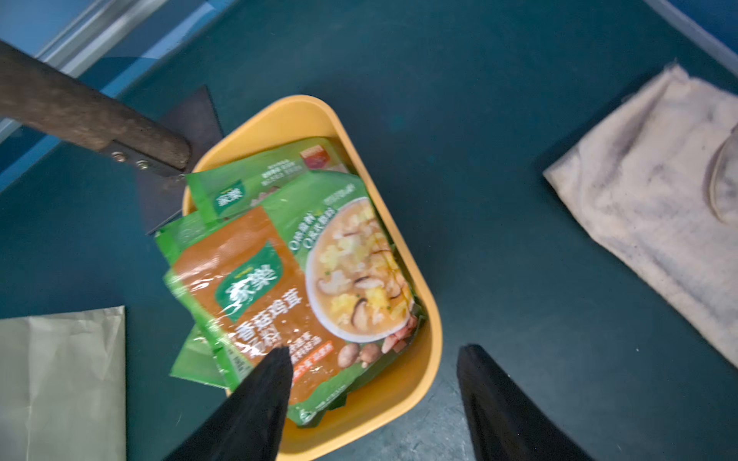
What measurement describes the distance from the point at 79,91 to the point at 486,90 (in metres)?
0.376

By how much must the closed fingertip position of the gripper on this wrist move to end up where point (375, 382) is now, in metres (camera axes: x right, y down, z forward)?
(0.005, 0.072, 0.110)

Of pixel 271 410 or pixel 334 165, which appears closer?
pixel 271 410

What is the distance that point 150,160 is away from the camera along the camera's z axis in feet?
0.969

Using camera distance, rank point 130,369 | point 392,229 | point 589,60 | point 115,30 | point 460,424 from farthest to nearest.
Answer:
point 115,30
point 130,369
point 589,60
point 460,424
point 392,229

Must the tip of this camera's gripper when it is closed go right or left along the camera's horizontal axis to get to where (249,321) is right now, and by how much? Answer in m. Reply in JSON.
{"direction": "left", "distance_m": 0.079}

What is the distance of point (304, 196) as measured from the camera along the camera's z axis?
0.183m

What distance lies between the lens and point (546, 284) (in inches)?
8.03

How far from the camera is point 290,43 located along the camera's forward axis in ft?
1.073

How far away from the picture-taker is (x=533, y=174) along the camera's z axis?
22.2 cm

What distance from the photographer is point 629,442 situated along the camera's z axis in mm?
175

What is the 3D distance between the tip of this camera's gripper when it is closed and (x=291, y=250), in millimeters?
102

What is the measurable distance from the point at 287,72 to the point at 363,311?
28.4 cm

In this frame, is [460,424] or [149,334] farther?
[149,334]

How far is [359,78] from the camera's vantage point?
0.947ft

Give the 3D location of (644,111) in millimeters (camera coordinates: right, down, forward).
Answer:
(211, -75, 197)

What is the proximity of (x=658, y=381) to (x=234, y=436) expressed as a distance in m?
0.262

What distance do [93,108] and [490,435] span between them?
1.220ft

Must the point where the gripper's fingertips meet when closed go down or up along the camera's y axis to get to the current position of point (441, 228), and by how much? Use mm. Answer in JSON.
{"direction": "up", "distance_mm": 41}

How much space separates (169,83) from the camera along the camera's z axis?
0.379 m

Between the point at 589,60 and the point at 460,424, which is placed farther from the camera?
the point at 589,60

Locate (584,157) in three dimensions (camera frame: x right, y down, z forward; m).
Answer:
(0.166, -0.042, 0.198)

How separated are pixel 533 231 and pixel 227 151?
279 mm

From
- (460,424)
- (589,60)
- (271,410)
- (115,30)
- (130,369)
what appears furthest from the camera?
(115,30)

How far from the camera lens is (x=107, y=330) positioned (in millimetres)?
295

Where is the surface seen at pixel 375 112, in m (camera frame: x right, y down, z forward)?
(0.007, -0.104, 0.275)

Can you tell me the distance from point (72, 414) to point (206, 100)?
34.7 cm
